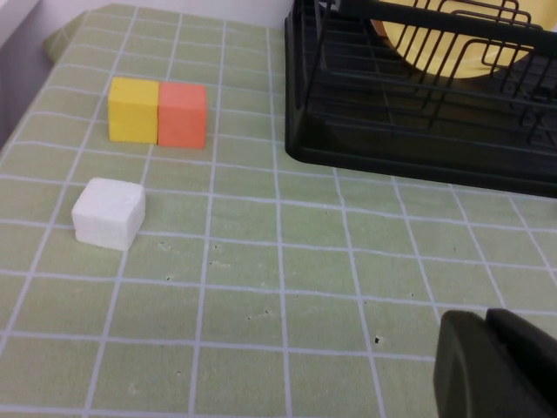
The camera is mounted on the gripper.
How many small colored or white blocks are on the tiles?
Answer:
Three
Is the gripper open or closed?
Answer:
Can't tell; only part is visible
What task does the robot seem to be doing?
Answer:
It seems to be picking up or arranging small blocks on a tiled counter.
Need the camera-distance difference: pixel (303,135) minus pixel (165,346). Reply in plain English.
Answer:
Depth difference is 13.7 cm.
